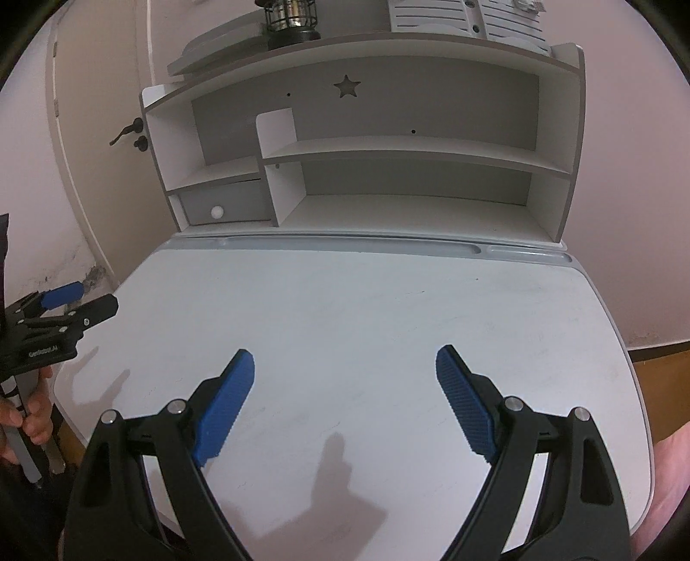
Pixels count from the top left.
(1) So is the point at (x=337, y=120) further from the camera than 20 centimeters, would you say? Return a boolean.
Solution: True
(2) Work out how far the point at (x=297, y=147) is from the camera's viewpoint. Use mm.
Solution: Approx. 397 millimeters
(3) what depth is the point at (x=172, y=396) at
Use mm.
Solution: Approx. 203 millimeters
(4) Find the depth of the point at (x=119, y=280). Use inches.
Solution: Approx. 41.4 inches
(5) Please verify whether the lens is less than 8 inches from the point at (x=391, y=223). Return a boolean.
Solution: False
